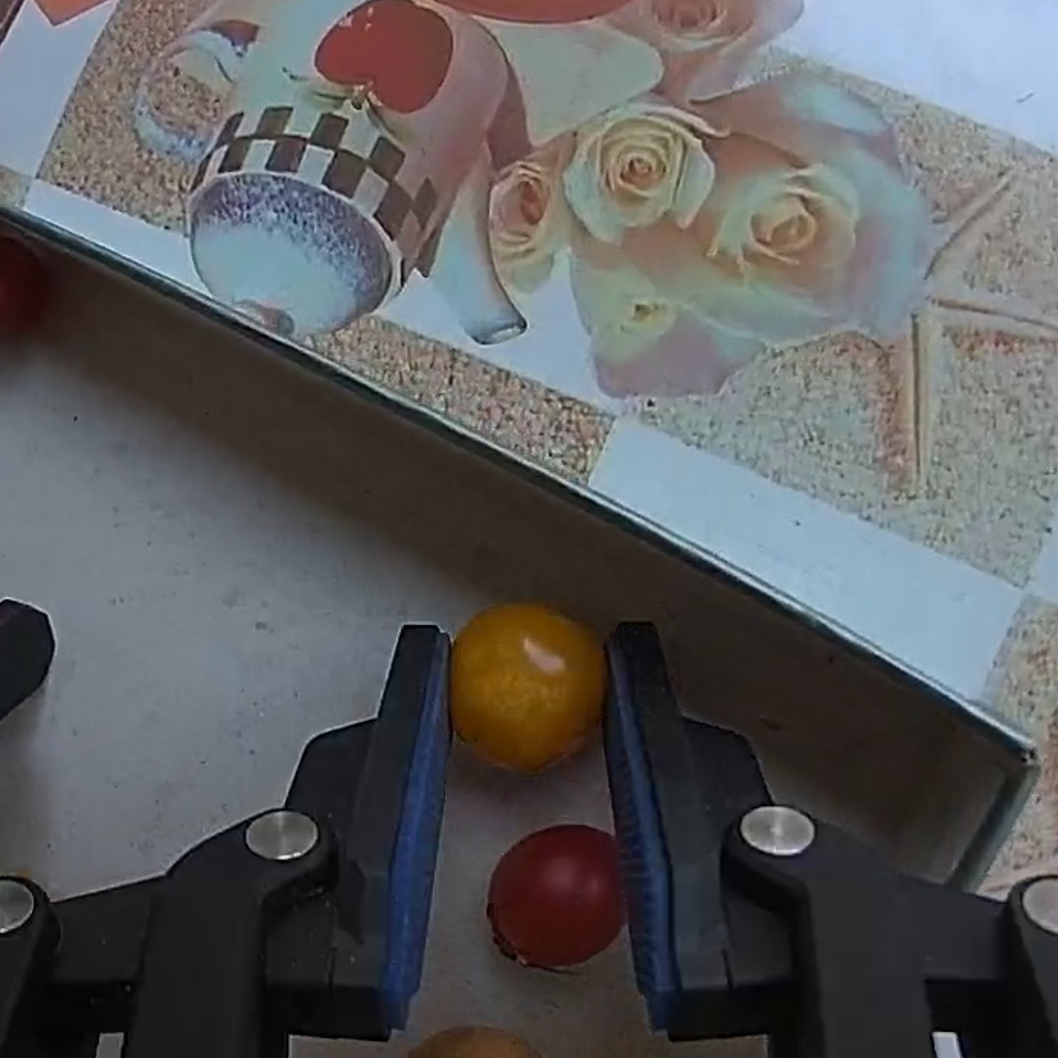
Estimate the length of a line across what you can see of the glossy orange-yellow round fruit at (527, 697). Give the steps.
Physical size ~ 2.1 cm
Edge pixels: (527, 604), (527, 770)
Size in pixels = 770 - 604 = 166 px
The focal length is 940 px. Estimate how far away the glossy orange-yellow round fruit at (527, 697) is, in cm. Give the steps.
Depth = focal length * physical size / size in pixels = 940 * 2.1 / 166 = 11.9 cm
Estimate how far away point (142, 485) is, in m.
0.155
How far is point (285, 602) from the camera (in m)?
0.145
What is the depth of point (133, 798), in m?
0.148
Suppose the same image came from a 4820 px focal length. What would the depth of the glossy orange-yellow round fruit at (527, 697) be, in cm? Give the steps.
Depth = focal length * physical size / size in pixels = 4820 * 2.1 / 166 = 61.0 cm
